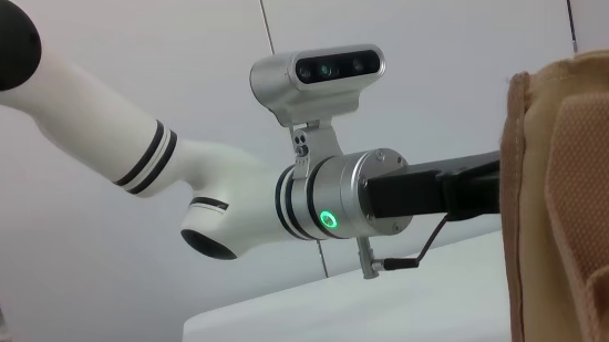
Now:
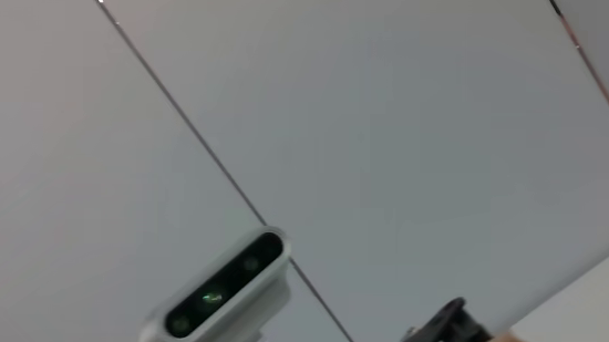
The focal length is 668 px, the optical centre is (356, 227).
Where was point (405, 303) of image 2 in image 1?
hidden
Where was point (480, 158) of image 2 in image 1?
[471, 99]
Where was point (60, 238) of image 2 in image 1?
[104, 6]
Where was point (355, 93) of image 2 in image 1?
[396, 0]
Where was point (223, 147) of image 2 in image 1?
out of view
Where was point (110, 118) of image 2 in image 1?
out of view
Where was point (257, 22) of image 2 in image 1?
out of view
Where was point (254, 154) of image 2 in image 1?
[295, 11]
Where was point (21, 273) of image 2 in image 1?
[57, 21]
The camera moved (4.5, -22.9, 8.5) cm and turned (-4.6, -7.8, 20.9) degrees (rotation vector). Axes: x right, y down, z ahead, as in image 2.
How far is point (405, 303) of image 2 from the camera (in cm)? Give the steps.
Match in image 1: hidden, so can't triangulate
Depth by eye ≈ 79.3 cm
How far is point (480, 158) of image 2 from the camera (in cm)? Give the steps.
Match in image 1: (471, 99)
Lens distortion: small
Corrected for the turn = (471, 99) rotated by (4.6, 7.8, -20.9) degrees = (502, -12)
Shift in y = -12 - 158 = -170 px
Pixels from centre = -12 - 227 = -239 px
Depth = (focal length * move down - pixels from centre * move ahead) / shift = (668 * (-22.9) - (-239) * 8.5) / (-170) = (-15297.2 - (-2031.5)) / (-170) = -13265.7 / (-170) = 78.0 cm
